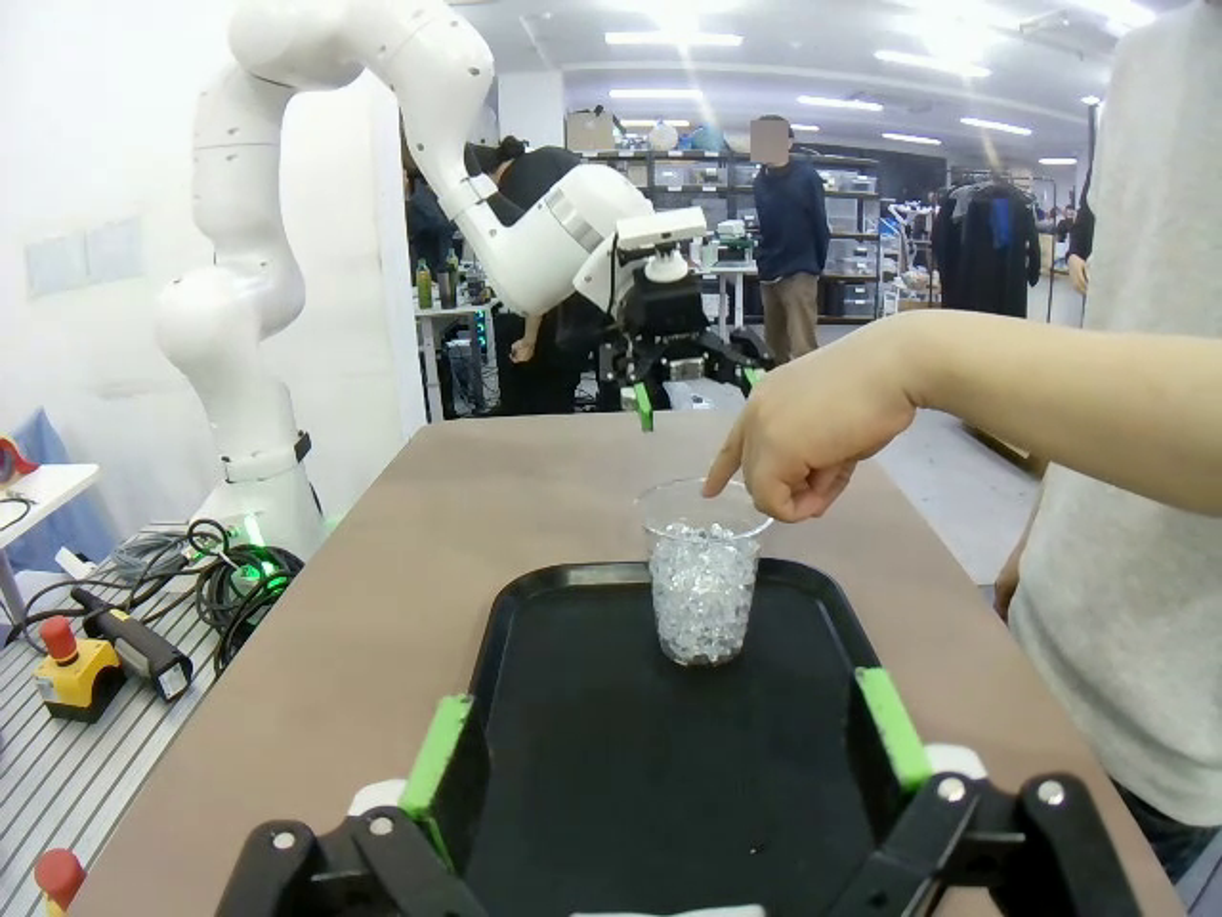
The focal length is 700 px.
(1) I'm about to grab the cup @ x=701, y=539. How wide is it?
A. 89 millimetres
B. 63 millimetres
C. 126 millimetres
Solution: B. 63 millimetres
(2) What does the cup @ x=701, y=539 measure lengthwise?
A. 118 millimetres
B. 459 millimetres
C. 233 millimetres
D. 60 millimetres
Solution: A. 118 millimetres
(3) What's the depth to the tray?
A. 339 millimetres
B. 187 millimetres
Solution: A. 339 millimetres
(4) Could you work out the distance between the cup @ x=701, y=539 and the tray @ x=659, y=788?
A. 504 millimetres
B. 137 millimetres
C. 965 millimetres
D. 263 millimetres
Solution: B. 137 millimetres
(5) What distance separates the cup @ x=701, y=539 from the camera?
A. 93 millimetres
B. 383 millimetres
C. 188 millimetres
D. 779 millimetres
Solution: B. 383 millimetres
